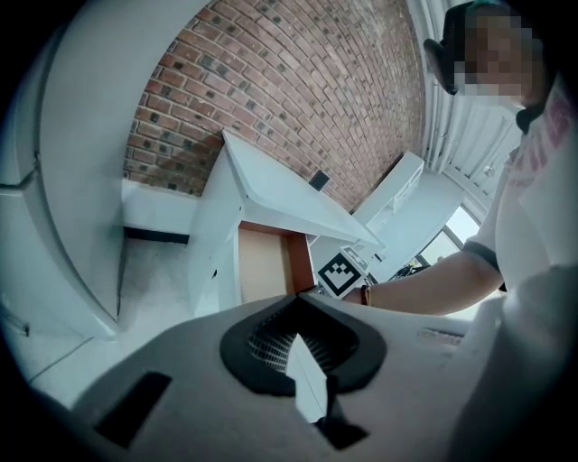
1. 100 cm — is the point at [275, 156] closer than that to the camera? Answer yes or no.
yes
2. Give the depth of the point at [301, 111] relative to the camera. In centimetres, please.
Looks like 64.5 cm.
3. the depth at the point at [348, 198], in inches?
Maybe 63.8 in.
